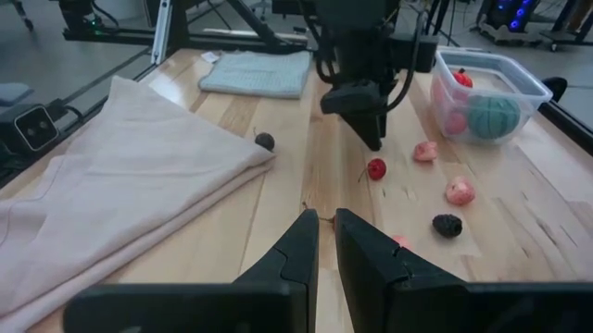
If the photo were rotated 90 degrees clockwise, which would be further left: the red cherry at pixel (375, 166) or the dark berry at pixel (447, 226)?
The dark berry
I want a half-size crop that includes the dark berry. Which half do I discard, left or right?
Left
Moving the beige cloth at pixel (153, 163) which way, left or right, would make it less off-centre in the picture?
Right
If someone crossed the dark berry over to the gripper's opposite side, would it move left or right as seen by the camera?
Left
